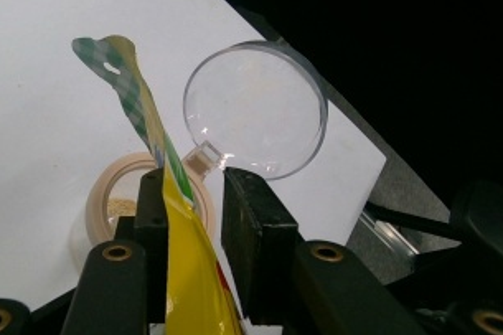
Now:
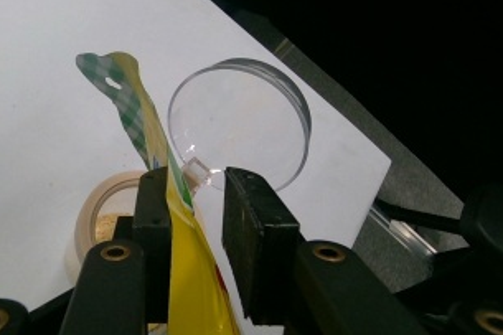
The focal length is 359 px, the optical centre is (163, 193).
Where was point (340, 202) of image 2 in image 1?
[336, 195]
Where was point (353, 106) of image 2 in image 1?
[344, 107]
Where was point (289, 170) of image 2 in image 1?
[302, 155]
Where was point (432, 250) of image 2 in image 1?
[414, 250]
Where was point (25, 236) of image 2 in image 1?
[28, 217]
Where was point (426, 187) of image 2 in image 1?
[410, 189]
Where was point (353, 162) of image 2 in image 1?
[350, 158]
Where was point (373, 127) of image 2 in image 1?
[362, 129]
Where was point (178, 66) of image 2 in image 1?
[183, 55]
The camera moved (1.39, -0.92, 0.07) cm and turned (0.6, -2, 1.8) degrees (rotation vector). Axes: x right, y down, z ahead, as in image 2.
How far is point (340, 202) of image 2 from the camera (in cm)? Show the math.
Same point in image 1: (336, 195)
Lens distortion: small
Without the rotation = (336, 195) rotated by (-0.6, 2, -1.8) degrees = (352, 193)
Parallax in x = 352 − 340 = 12 px
Pixels from centre = 352 − 163 = 189 px
Depth = (focal length × move right − pixels from centre × move ahead) / parallax = (359 × 1.39 − 189 × 0.07) / 12 = (499.01 − 13.23) / 12 = 485.78 / 12 = 40.5 cm
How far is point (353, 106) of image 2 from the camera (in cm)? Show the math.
Same point in image 1: (344, 107)
Lens distortion: small
Without the rotation = (344, 107) rotated by (-0.6, 2, -1.8) degrees = (357, 104)
Parallax in x = 357 − 353 = 4 px, too small to triangulate
Depth by eye ≈ 135.2 cm
